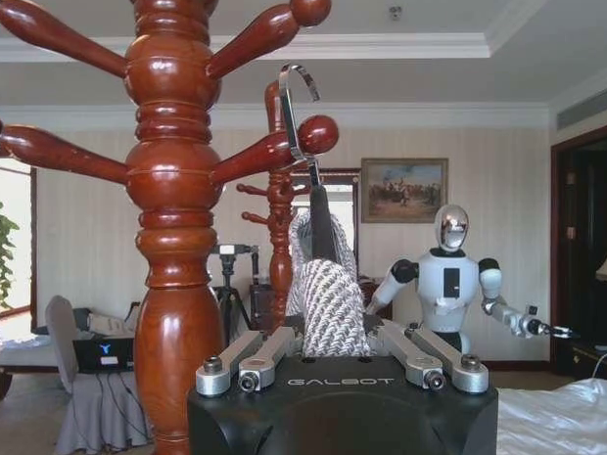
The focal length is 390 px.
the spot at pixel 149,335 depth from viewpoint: 33 centimetres
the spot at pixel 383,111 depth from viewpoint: 361 centimetres
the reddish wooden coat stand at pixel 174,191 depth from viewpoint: 33 centimetres
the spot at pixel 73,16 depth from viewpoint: 236 centimetres
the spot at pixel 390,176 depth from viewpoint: 358 centimetres
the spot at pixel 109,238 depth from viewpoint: 367 centimetres
